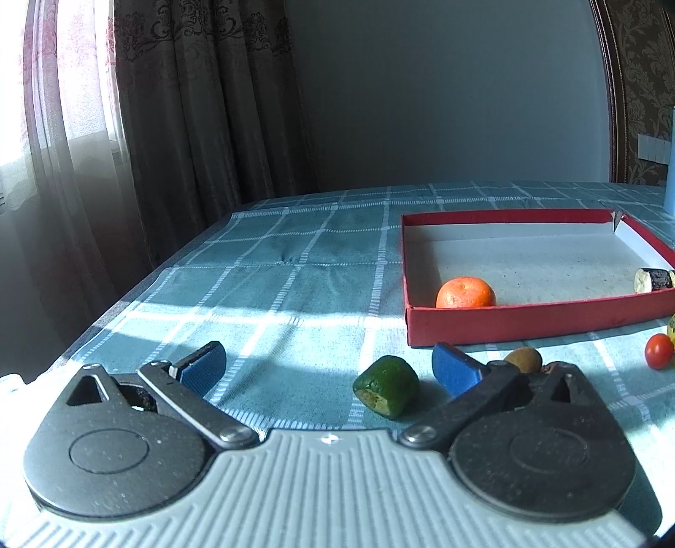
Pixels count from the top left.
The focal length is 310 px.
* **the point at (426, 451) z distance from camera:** 5.2 cm.
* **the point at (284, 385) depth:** 19.7 cm.
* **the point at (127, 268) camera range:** 68.1 cm.
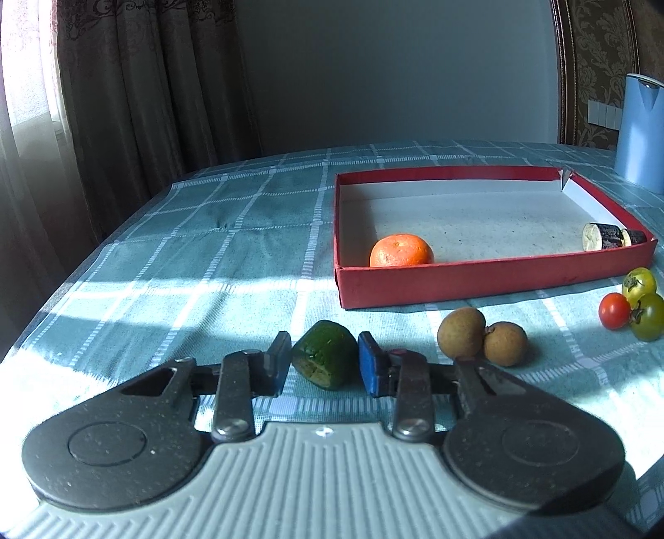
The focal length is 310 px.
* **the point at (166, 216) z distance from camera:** 41.4 cm.
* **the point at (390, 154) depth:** 53.4 cm.
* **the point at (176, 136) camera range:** 83.5 cm.
